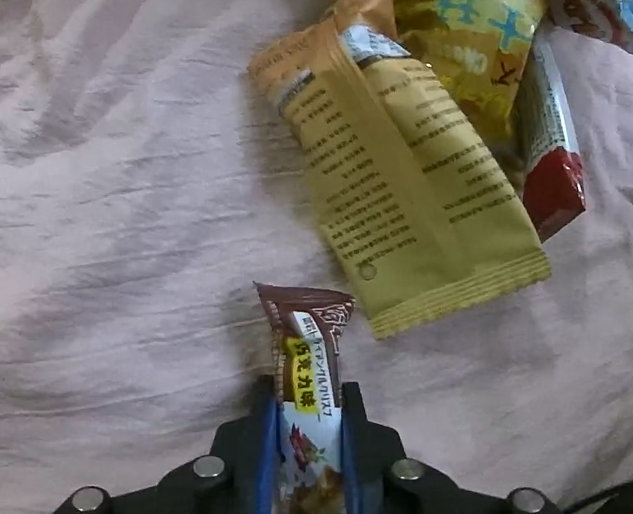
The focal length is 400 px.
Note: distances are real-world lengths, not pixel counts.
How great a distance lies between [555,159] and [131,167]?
139 mm

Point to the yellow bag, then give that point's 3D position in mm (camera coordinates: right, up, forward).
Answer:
(471, 24), at (48, 72, 101)

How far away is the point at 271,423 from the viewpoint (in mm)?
94

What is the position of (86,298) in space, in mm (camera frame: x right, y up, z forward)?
(-70, -11, 106)

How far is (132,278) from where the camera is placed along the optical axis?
4.41 inches

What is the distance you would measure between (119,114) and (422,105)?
0.318 ft

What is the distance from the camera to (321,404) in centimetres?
9.9

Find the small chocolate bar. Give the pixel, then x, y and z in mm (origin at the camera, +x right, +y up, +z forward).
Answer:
(312, 421), at (-1, -42, 97)

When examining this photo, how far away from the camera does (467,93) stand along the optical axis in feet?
0.369

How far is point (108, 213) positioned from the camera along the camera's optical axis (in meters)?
0.113

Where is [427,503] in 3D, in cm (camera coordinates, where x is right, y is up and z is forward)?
(2.1, -4.6, 6.3)

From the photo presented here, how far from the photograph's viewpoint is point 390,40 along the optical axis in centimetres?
10.6

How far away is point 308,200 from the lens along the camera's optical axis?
130 mm

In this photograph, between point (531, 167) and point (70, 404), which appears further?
point (531, 167)

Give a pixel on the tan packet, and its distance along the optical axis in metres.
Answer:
(407, 180), 0.108 metres

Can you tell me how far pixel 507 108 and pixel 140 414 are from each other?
15.2 cm

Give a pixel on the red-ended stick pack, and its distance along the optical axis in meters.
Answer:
[555, 148], 0.115 meters

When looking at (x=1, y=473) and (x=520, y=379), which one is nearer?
(x=1, y=473)

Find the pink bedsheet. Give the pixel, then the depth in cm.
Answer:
(31, 186), 11.0 cm

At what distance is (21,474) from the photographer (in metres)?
0.083
